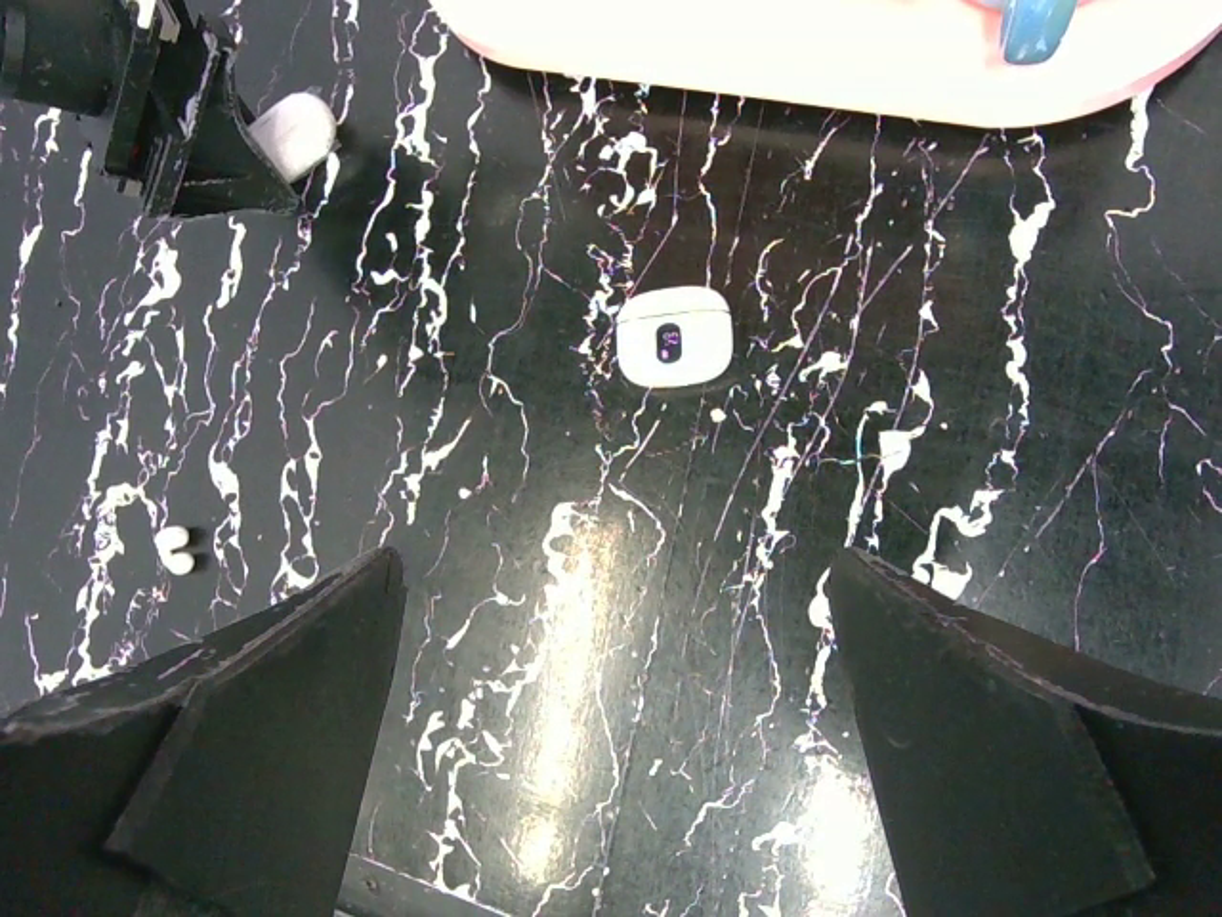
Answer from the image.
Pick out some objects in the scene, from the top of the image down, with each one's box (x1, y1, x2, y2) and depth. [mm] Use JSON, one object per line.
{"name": "pink tray", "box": [432, 0, 1222, 128], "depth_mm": 315}
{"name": "small white cap", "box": [155, 525, 191, 558], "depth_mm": 432}
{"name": "small white cap", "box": [162, 552, 197, 577], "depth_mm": 431}

